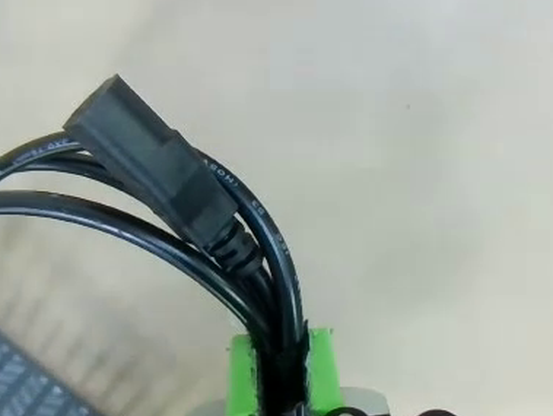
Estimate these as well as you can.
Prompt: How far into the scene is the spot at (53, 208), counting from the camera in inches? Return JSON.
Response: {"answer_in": 5.0}

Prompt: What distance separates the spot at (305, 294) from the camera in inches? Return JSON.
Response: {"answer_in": 11.1}

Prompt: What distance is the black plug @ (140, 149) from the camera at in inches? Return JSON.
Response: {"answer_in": 4.6}

